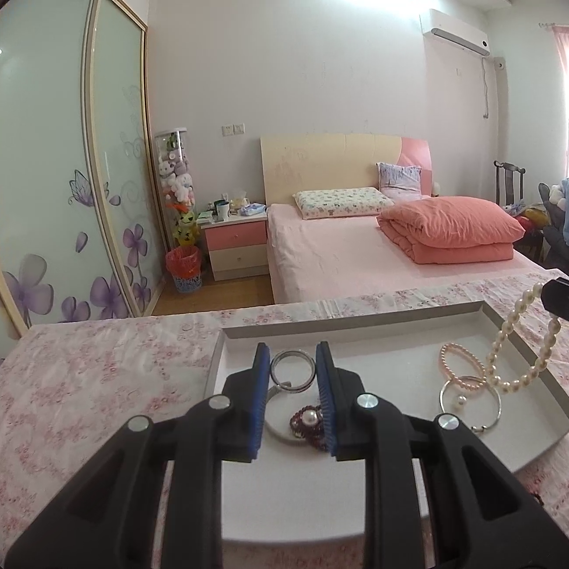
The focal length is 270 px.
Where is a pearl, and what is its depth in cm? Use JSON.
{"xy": [310, 417], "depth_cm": 19.3}
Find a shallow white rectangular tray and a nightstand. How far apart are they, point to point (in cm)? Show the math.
Shallow white rectangular tray: pixel (295, 494), depth ≈ 14.9 cm
Nightstand: pixel (237, 241), depth ≈ 185.6 cm
Offset across the image ≈ 60.5 cm
Depth offset = 185.6 − 14.9 = 170.7 cm
Total distance = √(offset across the image² + depth offset²) = √(60.5² + 170.7²) = 181.1 cm
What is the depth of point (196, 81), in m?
1.534
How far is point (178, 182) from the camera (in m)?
1.727
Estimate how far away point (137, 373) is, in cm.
25.7
